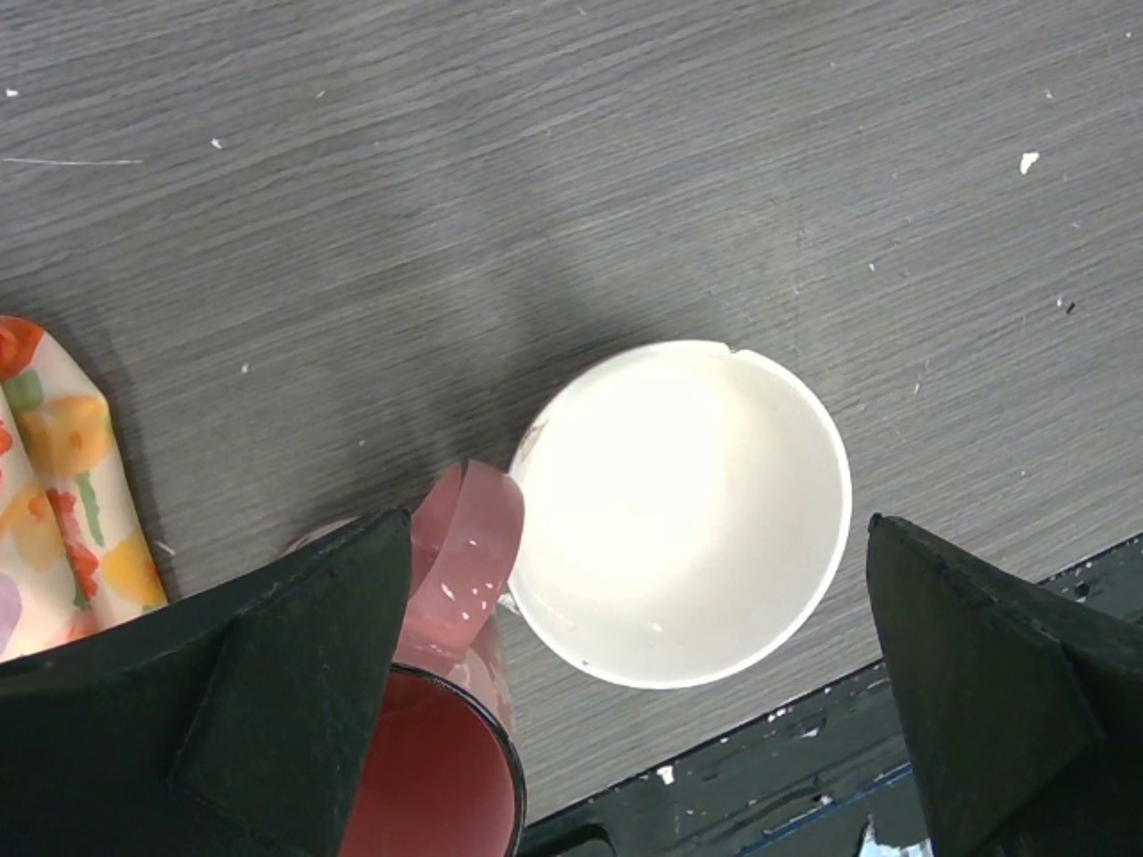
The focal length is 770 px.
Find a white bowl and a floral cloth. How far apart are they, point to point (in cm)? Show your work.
White bowl: pixel (679, 468), depth ≈ 29.8 cm
Floral cloth: pixel (22, 554), depth ≈ 21.9 cm
Difference in the image plane ≈ 19.3 cm
Depth difference = 29.8 - 21.9 = 7.9 cm
Total distance = √(difference in the image plane² + depth difference²) = √(19.3² + 7.9²) = 20.9 cm
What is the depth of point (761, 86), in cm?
28.5
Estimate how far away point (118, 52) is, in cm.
23.4
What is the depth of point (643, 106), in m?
0.276
